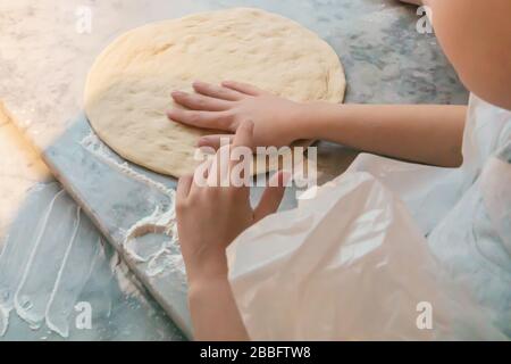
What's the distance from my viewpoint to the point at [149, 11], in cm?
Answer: 118.8
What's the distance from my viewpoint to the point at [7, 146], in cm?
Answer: 107.4
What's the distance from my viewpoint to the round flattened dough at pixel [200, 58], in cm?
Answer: 110.7
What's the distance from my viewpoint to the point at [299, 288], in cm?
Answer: 78.1
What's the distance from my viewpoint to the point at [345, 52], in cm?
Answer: 114.4
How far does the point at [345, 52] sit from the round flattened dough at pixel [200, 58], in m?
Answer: 0.168
